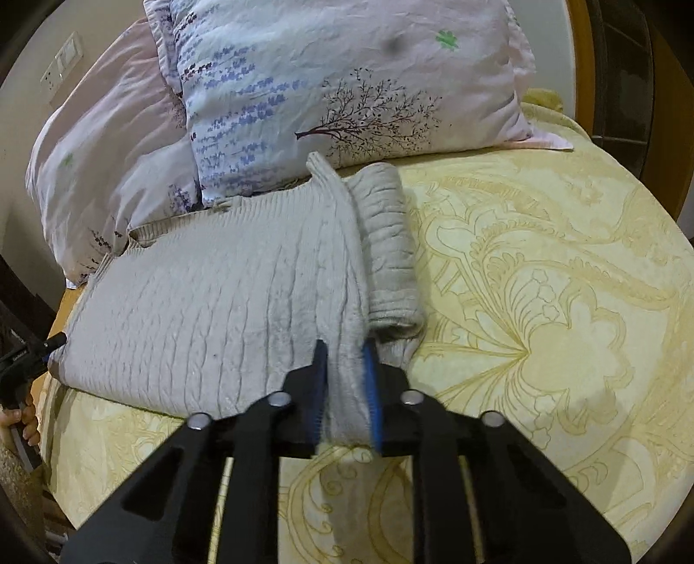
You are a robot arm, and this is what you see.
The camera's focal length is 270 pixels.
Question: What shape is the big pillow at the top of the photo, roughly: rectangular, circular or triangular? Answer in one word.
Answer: Rectangular

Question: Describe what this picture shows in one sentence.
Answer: A dark two-jawed gripper holds the edge of a partly folded beige knit garment on a bed with a yellow patterned cover, with printed pillows behind it and a hand holding another gripper at the left edge.

Question: camera to the folded sleeve near (386, 243) distance pls
Roughly is fine.
Answer: 15 cm

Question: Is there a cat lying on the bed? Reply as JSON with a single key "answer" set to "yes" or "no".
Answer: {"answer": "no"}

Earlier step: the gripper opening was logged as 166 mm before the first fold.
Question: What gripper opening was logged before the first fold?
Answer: The gripper opening was logged as 166 mm.

Question: In terms of distance to the camera, which is greater: pixel (450, 440) or pixel (361, 280)?
Answer: pixel (361, 280)

